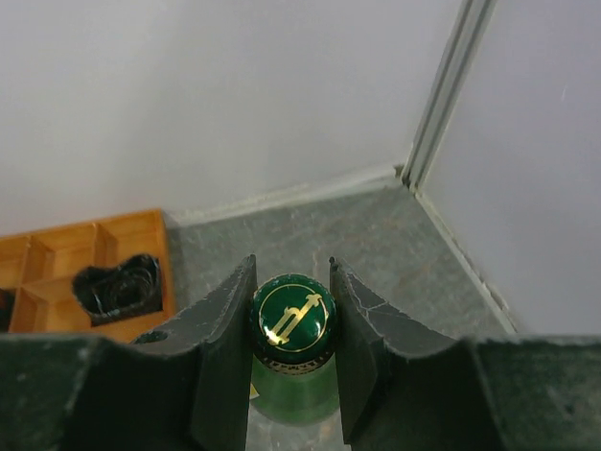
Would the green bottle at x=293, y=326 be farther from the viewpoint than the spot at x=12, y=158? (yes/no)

no

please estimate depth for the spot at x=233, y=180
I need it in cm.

57.3

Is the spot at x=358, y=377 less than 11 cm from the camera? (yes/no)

yes

